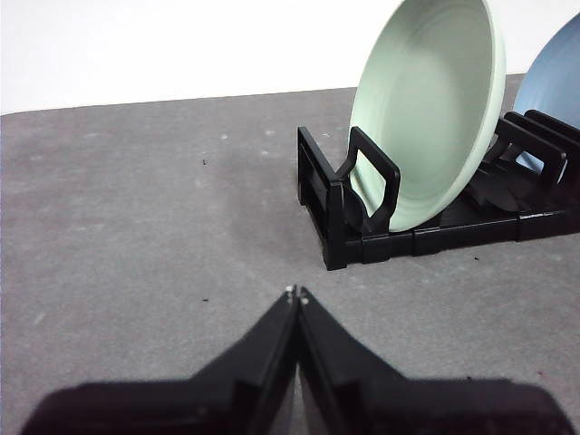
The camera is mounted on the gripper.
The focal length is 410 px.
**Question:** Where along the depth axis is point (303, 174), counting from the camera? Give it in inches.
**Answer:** Roughly 16.1 inches from the viewpoint.

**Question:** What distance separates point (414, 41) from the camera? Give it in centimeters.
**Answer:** I'd estimate 36.4 centimeters.

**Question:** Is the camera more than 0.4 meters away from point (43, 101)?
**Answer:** yes

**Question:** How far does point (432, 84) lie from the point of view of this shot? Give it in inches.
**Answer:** Looks like 13.5 inches.

